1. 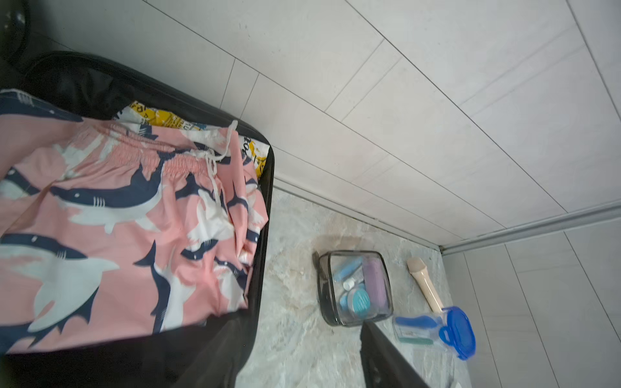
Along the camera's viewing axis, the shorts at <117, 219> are 26.2 cm out.
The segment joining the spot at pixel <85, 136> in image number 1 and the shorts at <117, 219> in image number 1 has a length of 9.4 cm.
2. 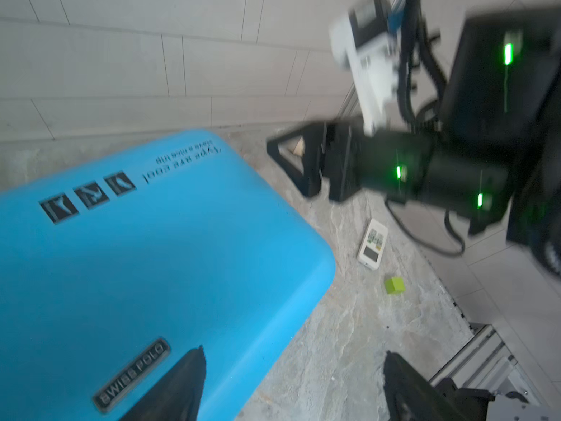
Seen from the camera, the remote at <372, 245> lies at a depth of 59.9 cm.
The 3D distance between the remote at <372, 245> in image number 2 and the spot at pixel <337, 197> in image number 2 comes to 41.8 cm.
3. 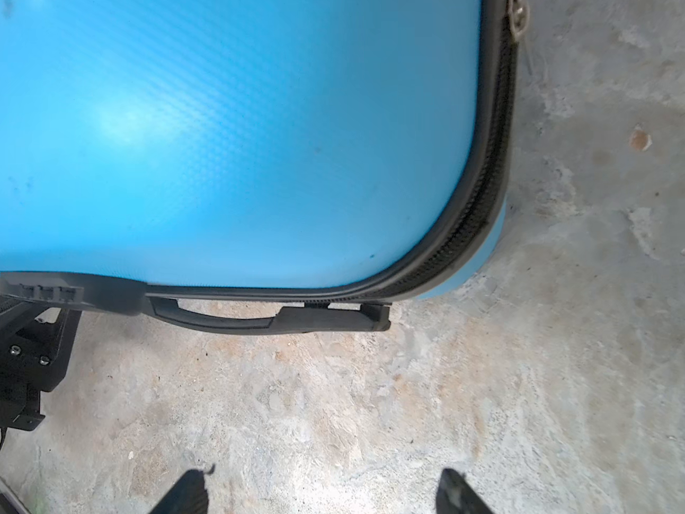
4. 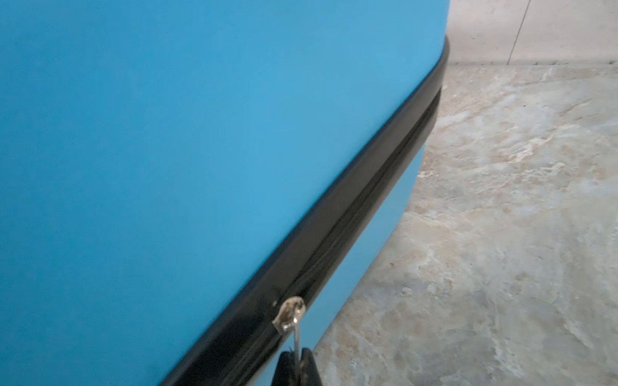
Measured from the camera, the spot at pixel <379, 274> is 19.9 cm away.
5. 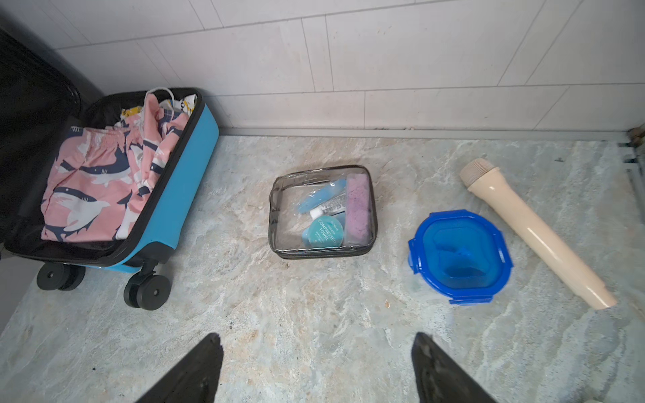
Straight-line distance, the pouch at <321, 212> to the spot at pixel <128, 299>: 36.4 cm.
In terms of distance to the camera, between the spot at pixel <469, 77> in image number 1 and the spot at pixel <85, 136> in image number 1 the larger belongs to the spot at pixel <469, 77> in image number 1.
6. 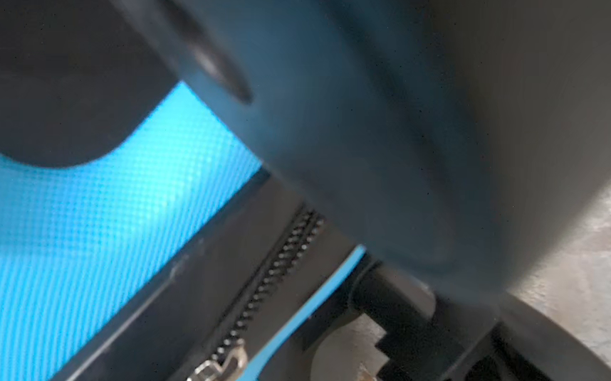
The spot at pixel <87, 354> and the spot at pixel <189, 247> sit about 2.4 cm from each other.
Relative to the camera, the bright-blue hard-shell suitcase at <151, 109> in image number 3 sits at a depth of 6.2 cm.
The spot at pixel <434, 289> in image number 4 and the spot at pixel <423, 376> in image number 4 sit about 5.3 cm from each other.
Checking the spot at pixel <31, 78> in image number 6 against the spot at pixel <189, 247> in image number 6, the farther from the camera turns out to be the spot at pixel <189, 247> in image number 6.
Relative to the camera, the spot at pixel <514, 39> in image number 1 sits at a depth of 27.3 cm.
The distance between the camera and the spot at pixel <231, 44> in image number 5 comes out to 39.7 cm.
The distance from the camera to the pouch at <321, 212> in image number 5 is 43.2 cm.
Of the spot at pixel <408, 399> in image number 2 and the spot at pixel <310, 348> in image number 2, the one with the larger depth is the spot at pixel <310, 348> in image number 2.
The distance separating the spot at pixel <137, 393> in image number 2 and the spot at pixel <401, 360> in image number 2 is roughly 20.4 cm.
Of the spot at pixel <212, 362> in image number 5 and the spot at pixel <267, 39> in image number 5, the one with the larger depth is the spot at pixel <267, 39> in image number 5.
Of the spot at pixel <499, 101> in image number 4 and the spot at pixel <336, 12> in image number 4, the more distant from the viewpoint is the spot at pixel <499, 101> in image number 4.
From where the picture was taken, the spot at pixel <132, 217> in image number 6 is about 7.3 cm away.
